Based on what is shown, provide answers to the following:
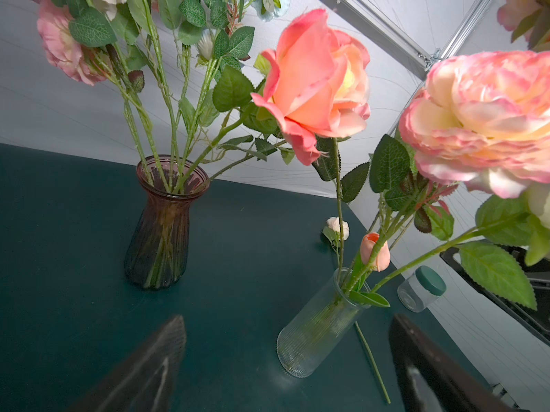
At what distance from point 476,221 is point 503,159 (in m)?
0.11

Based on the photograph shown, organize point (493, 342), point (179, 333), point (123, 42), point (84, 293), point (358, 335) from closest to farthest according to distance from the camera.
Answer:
point (179, 333)
point (123, 42)
point (84, 293)
point (358, 335)
point (493, 342)

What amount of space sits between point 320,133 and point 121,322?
41.8 centimetres

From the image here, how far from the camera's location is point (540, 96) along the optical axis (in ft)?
0.33

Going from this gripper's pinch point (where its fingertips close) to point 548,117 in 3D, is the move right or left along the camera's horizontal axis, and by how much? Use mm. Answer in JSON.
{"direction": "right", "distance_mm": 117}

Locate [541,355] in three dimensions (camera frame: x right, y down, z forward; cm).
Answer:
(65.8, 34.6, 54.5)

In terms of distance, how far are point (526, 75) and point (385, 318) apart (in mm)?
635

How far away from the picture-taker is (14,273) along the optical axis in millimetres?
370

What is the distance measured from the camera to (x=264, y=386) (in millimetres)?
390

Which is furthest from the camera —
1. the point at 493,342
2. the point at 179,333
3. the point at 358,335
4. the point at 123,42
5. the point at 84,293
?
the point at 493,342

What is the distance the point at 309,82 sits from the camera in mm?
118

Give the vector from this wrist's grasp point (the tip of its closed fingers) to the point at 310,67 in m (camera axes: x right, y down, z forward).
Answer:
(0.014, -0.115, 0.020)

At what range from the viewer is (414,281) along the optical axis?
2.193 feet

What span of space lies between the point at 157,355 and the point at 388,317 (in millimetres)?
682

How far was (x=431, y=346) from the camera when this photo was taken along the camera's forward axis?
7.4cm

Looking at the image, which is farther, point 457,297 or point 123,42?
point 457,297

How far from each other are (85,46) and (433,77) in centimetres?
31.6

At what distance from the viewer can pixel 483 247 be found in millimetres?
185

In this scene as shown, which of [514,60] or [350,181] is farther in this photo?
[350,181]

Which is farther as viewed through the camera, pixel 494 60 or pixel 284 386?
pixel 284 386

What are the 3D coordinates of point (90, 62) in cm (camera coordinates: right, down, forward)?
(-19.7, -14.5, 25.3)

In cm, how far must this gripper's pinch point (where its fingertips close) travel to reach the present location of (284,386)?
38.8

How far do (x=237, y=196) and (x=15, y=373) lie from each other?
52.6cm

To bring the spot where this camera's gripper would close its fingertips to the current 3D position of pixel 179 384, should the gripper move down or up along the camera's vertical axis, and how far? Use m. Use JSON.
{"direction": "down", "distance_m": 0.196}

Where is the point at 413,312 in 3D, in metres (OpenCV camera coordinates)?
(0.413, 0.296, 0.675)

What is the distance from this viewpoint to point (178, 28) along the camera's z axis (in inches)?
13.39

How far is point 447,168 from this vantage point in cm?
13.1
